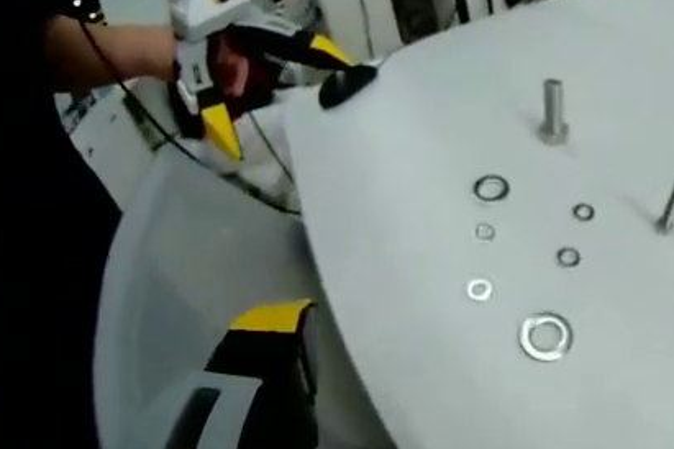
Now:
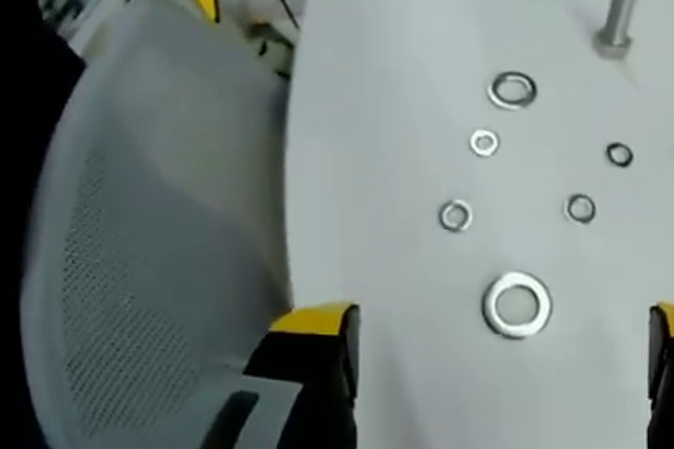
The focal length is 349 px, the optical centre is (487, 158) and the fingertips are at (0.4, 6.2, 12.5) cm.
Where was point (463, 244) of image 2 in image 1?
[490, 308]
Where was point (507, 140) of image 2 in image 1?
[498, 226]
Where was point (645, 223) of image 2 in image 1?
[618, 252]
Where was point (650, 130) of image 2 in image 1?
[600, 185]
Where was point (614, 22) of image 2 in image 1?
[551, 116]
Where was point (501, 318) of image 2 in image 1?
[537, 349]
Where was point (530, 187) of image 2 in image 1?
[526, 254]
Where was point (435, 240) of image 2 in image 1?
[467, 310]
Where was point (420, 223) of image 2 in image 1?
[452, 302]
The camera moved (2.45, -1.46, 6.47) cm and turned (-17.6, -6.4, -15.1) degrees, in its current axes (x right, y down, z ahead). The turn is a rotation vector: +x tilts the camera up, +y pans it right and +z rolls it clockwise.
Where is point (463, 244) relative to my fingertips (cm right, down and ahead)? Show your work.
Same point in image 1: (490, 308)
Lens distortion: too large to triangulate
Depth by eye ≈ 18.5 cm
Right of the camera = (x - centre x) * depth / focal length = (463 - 487) * 18.5 / 349 = -1.3 cm
Down from the camera = (y - centre y) * depth / focal length = (244 - 158) * 18.5 / 349 = 4.6 cm
Offset = (right, down, depth) - fingertips = (-1.3, 4.6, 18.5) - (0.4, 6.2, 12.5) = (-1.7, -1.6, 6.0) cm
Between the fingers? no
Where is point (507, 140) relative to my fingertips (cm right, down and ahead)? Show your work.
Same point in image 1: (498, 226)
Lens distortion: small
Corrected for the turn = (498, 226) rotated by (17.6, 6.4, 15.1) degrees = (533, 125)
Disparity in x = 533 - 507 = 26 px
Pixels from centre = 533 - 487 = 46 px
Depth = (focal length * move right - pixels from centre * move ahead) / disparity = (349 * 2.45 - 46 * 6.47) / 26 = (855.05 - 297.62) / 26 = 557.43 / 26 = 21.4 cm
Right of the camera = (x - centre x) * depth / focal length = (507 - 487) * 21.4 / 349 = 1.2 cm
Down from the camera = (y - centre y) * depth / focal length = (140 - 158) * 21.4 / 349 = -1.1 cm
Offset = (right, down, depth) - fingertips = (1.2, -1.1, 21.4) - (0.4, 6.2, 12.5) = (0.8, -7.3, 8.9) cm
Between the fingers? no
